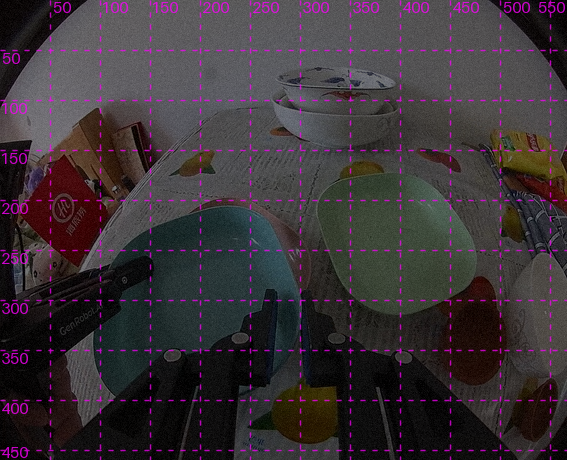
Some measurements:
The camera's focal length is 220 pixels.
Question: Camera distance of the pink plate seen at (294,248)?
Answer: 17.7 cm

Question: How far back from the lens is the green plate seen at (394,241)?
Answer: 19.7 cm

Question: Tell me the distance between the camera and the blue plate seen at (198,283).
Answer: 15.6 cm

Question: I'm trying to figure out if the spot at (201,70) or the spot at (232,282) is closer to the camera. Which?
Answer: the spot at (232,282)

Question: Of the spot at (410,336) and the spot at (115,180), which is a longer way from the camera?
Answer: the spot at (115,180)

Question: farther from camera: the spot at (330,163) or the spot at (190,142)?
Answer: the spot at (190,142)

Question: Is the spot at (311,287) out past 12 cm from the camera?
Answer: yes

